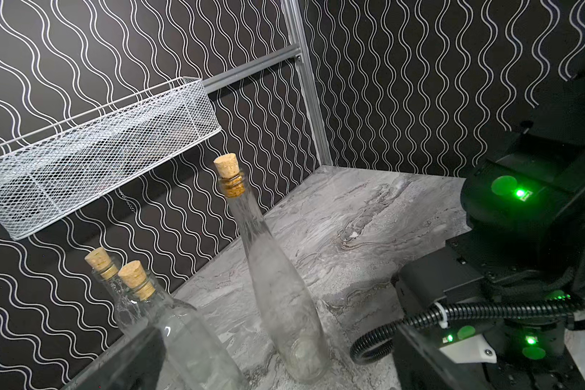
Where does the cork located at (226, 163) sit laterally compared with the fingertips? 5.0 centimeters to the left
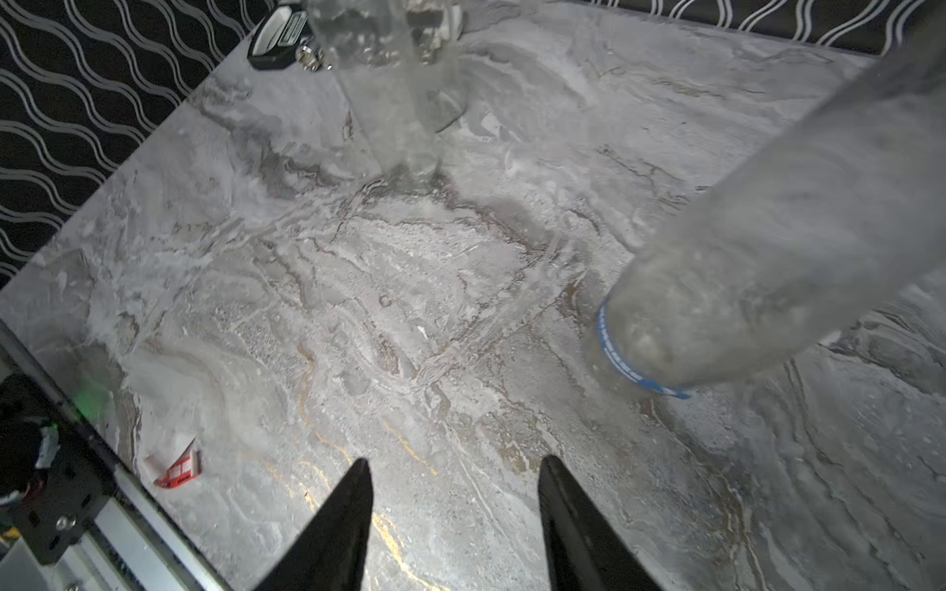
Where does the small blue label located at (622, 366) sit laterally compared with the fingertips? 10.0 centimeters to the right
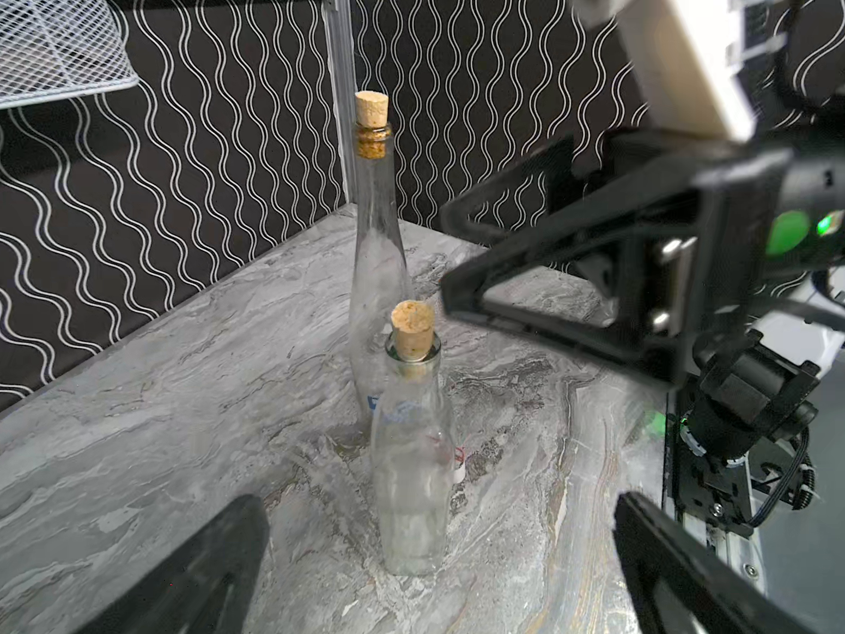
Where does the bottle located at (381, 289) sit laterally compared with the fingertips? 5.4 centimeters to the left
